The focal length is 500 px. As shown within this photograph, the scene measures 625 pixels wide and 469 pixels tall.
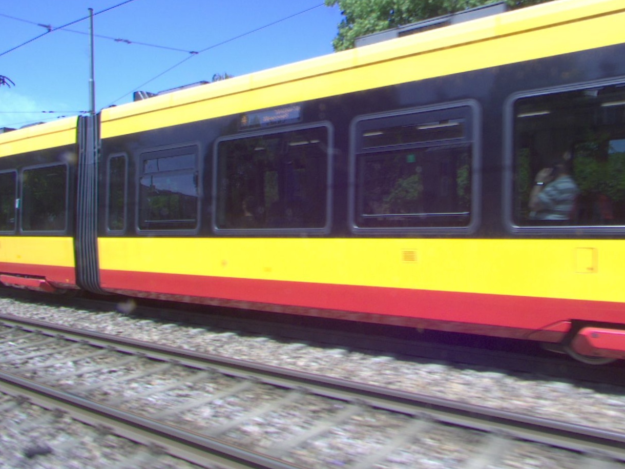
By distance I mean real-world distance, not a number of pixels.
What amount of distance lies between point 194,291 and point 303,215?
6.14ft

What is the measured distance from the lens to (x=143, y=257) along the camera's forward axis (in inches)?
323

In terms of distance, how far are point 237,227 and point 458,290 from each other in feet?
10.4

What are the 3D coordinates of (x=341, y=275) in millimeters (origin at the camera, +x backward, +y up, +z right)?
(-5768, -449, 347)

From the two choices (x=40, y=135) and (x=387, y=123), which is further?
(x=40, y=135)

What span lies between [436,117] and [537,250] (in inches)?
63.0

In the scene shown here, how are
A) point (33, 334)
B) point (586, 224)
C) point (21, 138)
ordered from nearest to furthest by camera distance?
point (586, 224) → point (33, 334) → point (21, 138)

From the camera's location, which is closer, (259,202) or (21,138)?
(259,202)

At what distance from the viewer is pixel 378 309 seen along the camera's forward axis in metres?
5.48

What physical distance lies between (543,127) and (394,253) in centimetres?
195

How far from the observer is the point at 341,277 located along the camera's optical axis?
578 cm

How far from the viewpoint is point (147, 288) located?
8.18 meters

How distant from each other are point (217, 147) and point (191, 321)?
2.83 metres

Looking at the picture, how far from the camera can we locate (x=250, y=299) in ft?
22.1

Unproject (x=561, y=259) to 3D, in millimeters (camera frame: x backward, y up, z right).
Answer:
(-4224, -213, 2211)

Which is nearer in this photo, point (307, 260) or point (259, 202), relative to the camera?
point (307, 260)

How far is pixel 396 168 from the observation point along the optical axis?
17.5ft

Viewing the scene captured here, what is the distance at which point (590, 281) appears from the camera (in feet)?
13.4

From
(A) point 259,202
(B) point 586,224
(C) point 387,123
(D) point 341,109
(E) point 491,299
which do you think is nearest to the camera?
(B) point 586,224

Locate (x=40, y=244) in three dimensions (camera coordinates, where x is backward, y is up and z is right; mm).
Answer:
(-10386, -173, -5134)

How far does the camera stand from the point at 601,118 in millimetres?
5857

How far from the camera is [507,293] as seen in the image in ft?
14.9

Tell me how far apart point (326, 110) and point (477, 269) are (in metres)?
2.59
